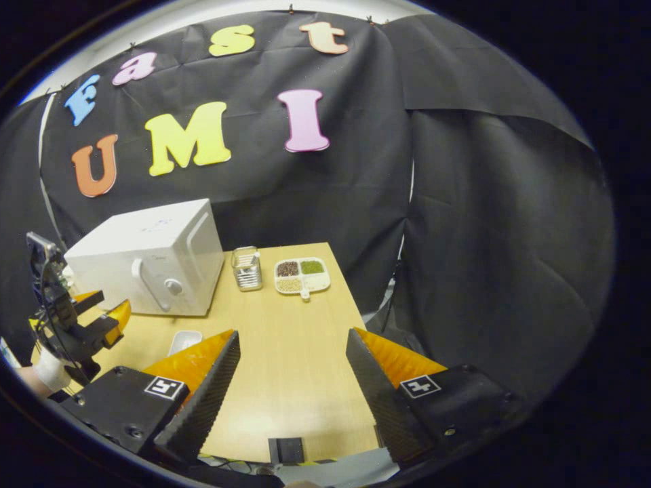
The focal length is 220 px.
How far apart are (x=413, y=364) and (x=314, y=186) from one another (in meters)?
0.826

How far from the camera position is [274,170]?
30.40 inches

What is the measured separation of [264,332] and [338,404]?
10.12 inches

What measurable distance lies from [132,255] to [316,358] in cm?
47.2

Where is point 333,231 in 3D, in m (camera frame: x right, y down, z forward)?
(0.039, -0.062, 0.958)

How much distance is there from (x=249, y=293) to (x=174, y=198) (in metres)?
0.582

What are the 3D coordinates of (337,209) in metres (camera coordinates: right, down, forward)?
(0.053, -0.166, 0.910)

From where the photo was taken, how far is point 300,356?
400 millimetres

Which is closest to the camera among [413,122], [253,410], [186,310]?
[253,410]

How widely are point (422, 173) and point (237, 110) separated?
80.2cm

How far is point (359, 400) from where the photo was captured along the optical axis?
30.1cm

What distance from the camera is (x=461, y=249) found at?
726 millimetres

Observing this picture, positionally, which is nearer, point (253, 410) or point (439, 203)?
point (253, 410)

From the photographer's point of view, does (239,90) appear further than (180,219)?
Yes

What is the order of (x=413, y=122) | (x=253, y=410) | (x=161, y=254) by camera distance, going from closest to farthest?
(x=253, y=410)
(x=161, y=254)
(x=413, y=122)

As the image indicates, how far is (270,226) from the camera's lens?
2.888 feet

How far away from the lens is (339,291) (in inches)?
23.64

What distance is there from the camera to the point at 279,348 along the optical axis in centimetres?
41.6

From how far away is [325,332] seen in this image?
1.527 ft

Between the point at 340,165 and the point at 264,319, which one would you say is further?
the point at 340,165

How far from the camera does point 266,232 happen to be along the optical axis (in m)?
0.887

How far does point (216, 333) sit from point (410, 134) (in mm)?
1079

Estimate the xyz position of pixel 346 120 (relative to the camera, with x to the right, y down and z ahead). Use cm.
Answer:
(10.9, -55.1, 73.6)
